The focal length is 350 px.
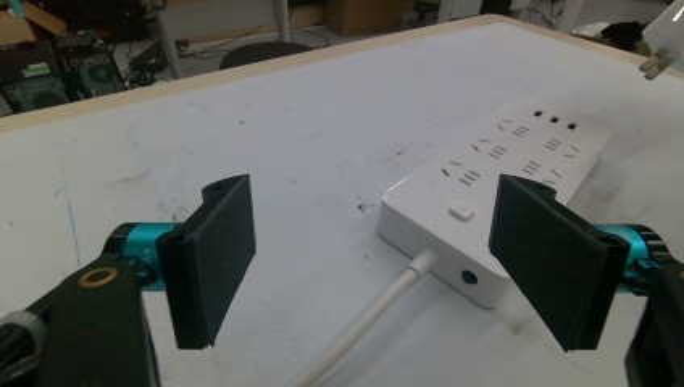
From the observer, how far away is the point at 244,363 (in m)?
0.167

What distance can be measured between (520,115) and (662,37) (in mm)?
98

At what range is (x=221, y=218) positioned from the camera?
81mm

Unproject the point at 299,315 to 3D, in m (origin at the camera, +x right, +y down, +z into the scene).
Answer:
(-0.023, 0.065, 0.186)

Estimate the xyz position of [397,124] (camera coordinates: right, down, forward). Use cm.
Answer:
(5.3, -6.6, 33.4)

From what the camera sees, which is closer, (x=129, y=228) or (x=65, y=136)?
(x=129, y=228)

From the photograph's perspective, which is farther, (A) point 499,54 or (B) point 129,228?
(A) point 499,54

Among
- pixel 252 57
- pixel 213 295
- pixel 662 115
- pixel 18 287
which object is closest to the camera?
pixel 213 295

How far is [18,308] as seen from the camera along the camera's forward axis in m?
0.183

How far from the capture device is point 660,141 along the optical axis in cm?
33.1

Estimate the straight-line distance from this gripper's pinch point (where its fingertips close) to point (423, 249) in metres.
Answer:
0.097

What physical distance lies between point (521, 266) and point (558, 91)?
15.72 inches

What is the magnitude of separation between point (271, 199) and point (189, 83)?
224mm

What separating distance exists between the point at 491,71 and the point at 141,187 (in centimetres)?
41.1

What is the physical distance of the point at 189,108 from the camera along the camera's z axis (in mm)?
347

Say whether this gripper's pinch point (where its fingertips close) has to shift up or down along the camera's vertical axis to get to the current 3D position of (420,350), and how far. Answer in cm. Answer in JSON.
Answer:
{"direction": "down", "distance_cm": 7.1}

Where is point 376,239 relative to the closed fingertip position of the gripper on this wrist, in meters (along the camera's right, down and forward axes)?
(0.013, 0.022, 0.114)

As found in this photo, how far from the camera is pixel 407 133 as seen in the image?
0.325 meters

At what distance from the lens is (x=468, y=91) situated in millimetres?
396

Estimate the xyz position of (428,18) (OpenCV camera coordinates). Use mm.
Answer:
(701, -1429, 2843)

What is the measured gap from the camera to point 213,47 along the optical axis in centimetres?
217.9

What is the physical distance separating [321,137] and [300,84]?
111 mm

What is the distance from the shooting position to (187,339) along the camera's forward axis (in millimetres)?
73

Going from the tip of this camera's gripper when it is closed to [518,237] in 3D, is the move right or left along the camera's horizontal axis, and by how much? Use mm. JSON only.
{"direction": "right", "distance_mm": 38}

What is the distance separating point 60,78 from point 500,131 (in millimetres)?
1395

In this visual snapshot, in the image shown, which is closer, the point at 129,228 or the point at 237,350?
the point at 129,228

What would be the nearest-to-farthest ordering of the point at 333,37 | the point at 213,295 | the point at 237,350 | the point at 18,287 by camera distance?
the point at 213,295 → the point at 237,350 → the point at 18,287 → the point at 333,37
